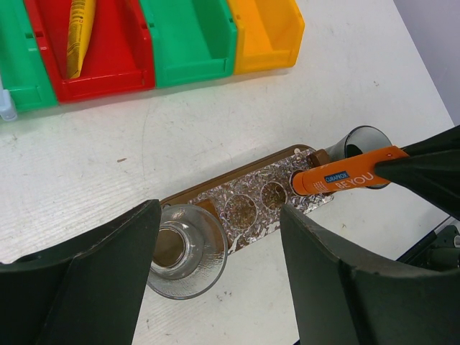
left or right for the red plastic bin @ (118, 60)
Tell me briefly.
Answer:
Going by the photo, left.
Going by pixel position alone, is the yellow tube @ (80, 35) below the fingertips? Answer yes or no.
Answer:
No.
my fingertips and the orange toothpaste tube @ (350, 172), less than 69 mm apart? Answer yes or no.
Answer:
no
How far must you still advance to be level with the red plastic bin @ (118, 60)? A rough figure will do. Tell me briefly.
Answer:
The red plastic bin @ (118, 60): 292 mm.
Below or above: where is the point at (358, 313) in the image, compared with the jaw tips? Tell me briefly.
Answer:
The point at (358, 313) appears below the jaw tips in the image.
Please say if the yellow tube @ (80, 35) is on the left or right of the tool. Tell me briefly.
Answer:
Left, that's it.
